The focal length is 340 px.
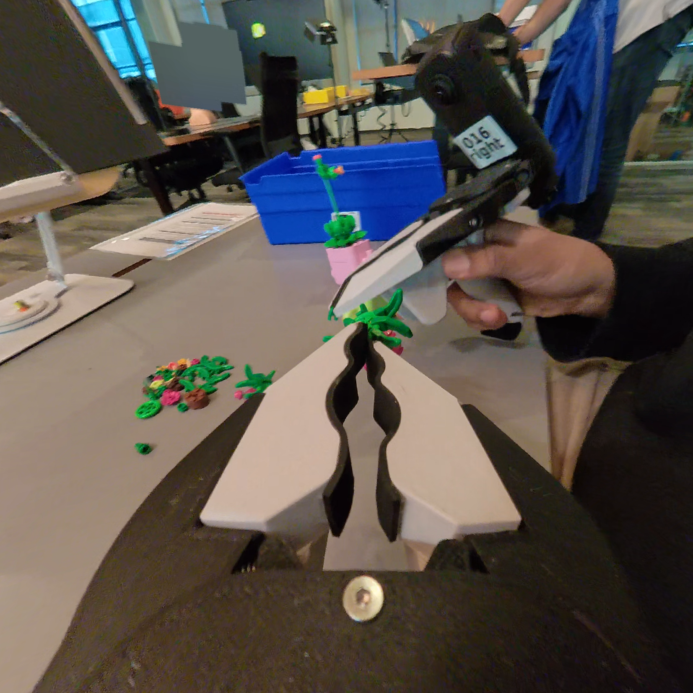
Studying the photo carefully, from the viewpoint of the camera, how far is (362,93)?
4.275 metres

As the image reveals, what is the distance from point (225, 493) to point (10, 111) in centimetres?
49.6

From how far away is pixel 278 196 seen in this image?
20.41 inches

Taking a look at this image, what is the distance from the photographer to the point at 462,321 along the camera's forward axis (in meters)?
0.339

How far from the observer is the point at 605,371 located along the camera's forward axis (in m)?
0.302

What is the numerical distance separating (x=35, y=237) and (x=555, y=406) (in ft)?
14.726

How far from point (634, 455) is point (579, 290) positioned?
4.51 inches

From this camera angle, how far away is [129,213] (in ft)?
12.252

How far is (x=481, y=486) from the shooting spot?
0.068 meters

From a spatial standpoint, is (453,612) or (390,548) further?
(390,548)

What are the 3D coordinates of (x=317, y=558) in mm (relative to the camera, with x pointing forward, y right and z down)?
(173, -14, 112)

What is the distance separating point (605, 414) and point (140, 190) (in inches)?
210.99

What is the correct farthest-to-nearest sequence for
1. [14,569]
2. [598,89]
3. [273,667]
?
[598,89] → [14,569] → [273,667]

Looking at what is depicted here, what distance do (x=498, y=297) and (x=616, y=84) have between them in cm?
178.7

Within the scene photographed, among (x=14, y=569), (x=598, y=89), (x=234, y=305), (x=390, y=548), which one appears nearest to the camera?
(x=390, y=548)

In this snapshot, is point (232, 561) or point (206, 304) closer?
point (232, 561)

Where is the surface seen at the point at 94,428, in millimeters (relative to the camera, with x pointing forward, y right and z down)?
(282, -200, 67)

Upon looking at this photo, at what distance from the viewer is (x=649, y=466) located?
176mm

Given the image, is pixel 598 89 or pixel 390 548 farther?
pixel 598 89

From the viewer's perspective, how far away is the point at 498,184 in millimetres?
211

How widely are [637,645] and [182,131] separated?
2.693m

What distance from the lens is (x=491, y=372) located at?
274 mm

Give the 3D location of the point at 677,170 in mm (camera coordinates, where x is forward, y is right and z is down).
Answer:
(2910, 2962, -1556)
